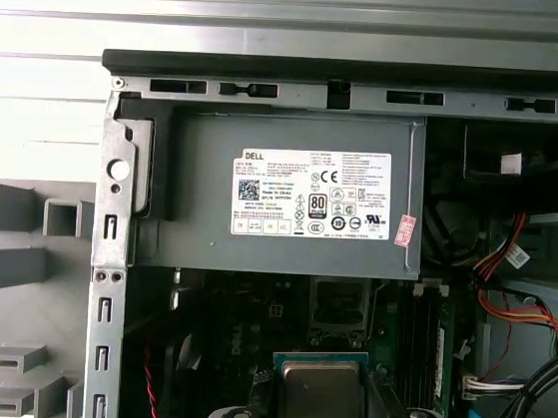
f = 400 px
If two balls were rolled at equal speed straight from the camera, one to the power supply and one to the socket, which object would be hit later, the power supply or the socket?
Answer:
the socket
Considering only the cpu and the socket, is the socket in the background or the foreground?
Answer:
the background
